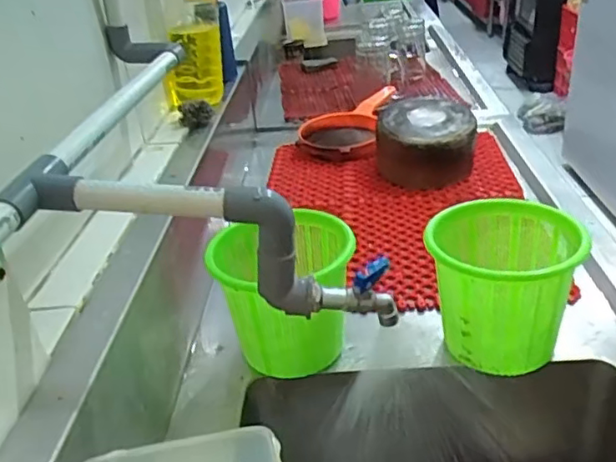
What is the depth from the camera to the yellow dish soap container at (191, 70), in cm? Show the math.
Edges: (195, 22), (195, 100)
True span parallel to the image plane ≈ 13.9 cm
Span in pixels = 100 − 22 = 78 px
Focal length ≈ 590 px
Depth = focal length × true span ÷ span in pixels = 590 × 13.9 ÷ 78 = 105.1 cm
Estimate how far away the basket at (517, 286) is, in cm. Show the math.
Edges: (507, 198), (507, 376)
True span parallel to the image plane ≈ 19.7 cm
Span in pixels = 376 − 198 = 178 px
Depth = focal length × true span ÷ span in pixels = 590 × 19.7 ÷ 178 = 65.3 cm
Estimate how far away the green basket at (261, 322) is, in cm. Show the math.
Edges: (294, 208), (293, 378)
True span parallel to the image plane ≈ 19.5 cm
Span in pixels = √((294 − 293)² + (378 − 208)²) = 170 px
Depth = focal length × true span ÷ span in pixels = 590 × 19.5 ÷ 170 = 67.7 cm
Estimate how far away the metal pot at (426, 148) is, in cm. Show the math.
Edges: (376, 142), (475, 142)
True span parallel to the image plane ≈ 18.4 cm
Span in pixels = 475 − 376 = 99 px
Depth = focal length × true span ÷ span in pixels = 590 × 18.4 ÷ 99 = 109.7 cm
